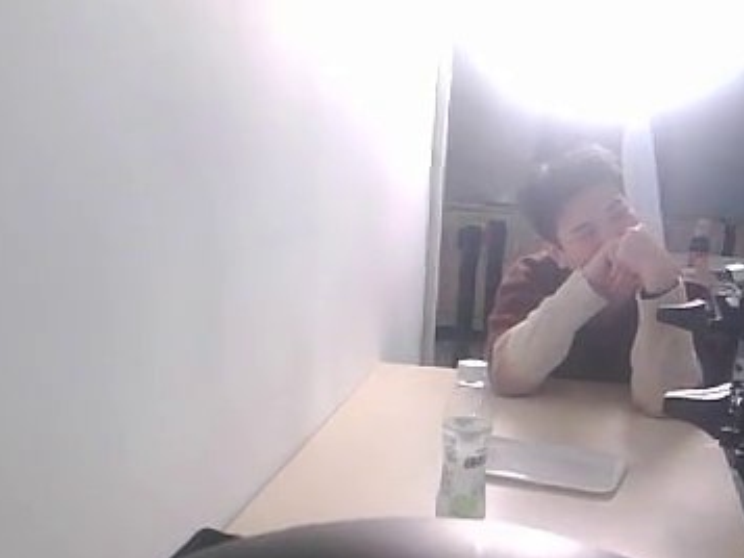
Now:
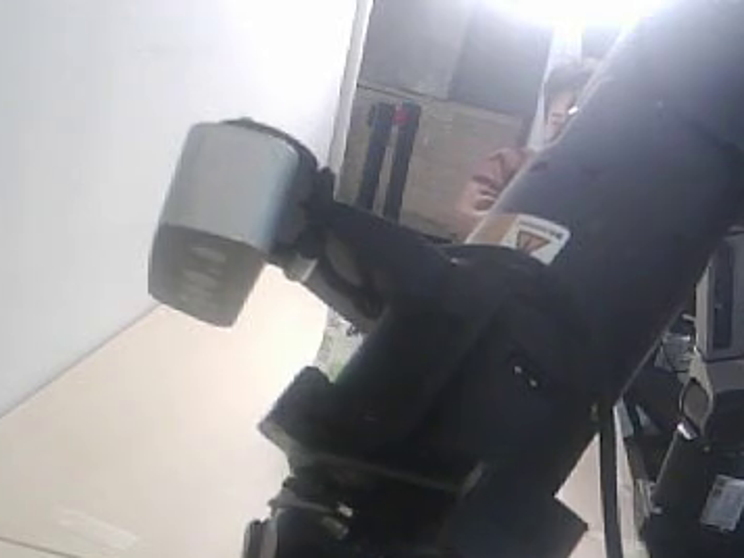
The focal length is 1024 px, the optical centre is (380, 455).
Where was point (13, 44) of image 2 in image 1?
[153, 288]
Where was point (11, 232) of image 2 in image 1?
[167, 438]
